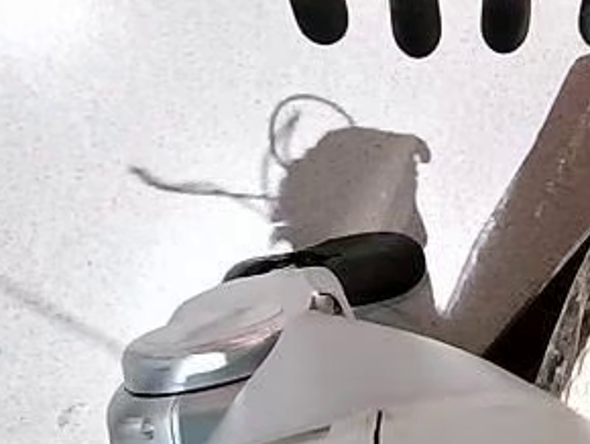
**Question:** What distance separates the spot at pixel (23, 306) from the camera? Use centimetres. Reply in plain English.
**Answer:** 60.5 cm, roughly.

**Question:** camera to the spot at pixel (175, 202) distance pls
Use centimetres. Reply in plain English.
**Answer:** It's 59.1 cm away.

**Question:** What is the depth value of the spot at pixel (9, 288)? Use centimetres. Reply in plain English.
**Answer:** That's 60.5 cm.

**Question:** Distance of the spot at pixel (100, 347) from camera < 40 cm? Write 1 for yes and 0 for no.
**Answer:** 0

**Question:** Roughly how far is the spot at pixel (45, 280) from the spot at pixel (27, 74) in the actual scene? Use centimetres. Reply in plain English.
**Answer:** I'd say 17.5 cm.

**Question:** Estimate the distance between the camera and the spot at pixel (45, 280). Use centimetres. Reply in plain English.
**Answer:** It's 60.2 cm away.

